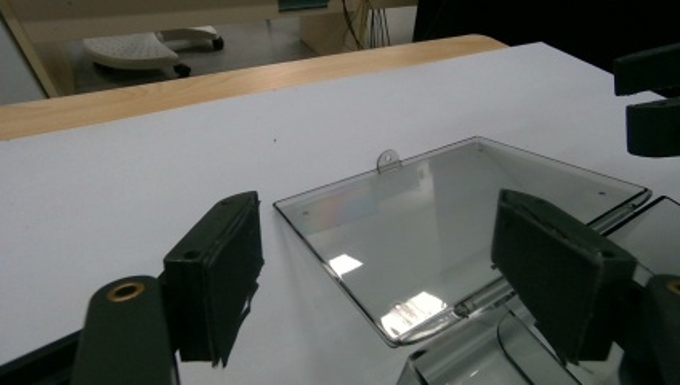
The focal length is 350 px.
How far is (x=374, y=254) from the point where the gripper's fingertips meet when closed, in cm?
9.3

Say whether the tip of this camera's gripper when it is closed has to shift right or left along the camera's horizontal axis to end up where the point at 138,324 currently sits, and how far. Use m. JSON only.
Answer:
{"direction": "left", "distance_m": 0.042}

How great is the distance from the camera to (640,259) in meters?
0.21

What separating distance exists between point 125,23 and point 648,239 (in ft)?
4.44

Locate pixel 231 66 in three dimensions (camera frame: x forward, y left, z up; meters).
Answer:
(1.643, 0.508, 0.594)

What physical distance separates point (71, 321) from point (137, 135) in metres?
0.15

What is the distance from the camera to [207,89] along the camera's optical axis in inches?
14.22

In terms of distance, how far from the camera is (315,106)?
1.025 feet

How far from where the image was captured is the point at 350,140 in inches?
10.98

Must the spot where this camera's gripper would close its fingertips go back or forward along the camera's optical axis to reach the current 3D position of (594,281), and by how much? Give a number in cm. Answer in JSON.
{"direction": "back", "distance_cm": 4.8}

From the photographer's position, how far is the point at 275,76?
15.53 inches

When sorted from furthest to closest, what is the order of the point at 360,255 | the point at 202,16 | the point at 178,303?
the point at 202,16 → the point at 360,255 → the point at 178,303

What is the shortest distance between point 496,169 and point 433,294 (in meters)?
0.13

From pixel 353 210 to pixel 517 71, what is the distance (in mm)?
314

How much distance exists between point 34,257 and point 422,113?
0.29 metres

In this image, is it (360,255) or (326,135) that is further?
(326,135)

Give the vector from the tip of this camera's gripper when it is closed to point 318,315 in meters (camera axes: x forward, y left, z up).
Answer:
(0.058, 0.021, -0.054)

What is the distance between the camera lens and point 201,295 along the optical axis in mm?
65

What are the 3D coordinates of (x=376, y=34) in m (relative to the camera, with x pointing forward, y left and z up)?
(1.593, -0.171, 0.724)

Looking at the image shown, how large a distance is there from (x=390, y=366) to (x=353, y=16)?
1496 millimetres

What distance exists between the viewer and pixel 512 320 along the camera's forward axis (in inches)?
6.25

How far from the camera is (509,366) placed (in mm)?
159

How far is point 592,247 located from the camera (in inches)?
2.61

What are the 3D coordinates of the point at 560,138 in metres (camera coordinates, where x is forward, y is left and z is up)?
(0.307, -0.198, 0.047)

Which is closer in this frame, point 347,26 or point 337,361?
point 337,361

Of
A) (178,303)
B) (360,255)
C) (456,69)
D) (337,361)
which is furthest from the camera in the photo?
(456,69)

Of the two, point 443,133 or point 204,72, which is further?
point 204,72
